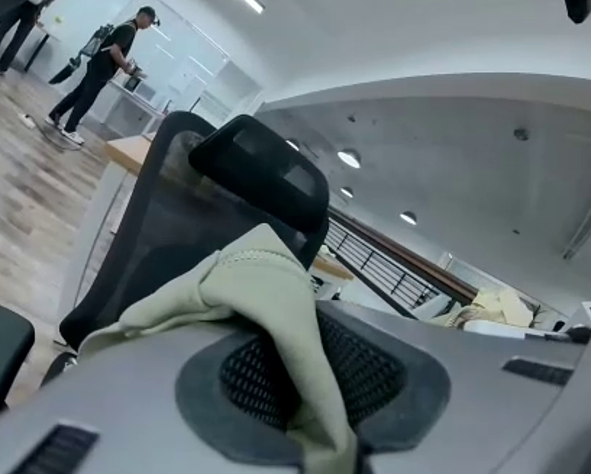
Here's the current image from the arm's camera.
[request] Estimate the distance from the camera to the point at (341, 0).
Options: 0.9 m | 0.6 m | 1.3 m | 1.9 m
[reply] 1.9 m
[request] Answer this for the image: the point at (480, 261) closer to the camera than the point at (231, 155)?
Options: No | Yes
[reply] No
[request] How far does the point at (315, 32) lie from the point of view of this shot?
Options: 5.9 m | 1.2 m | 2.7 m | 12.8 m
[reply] 2.7 m
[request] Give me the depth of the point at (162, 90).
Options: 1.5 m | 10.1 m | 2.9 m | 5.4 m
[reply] 2.9 m
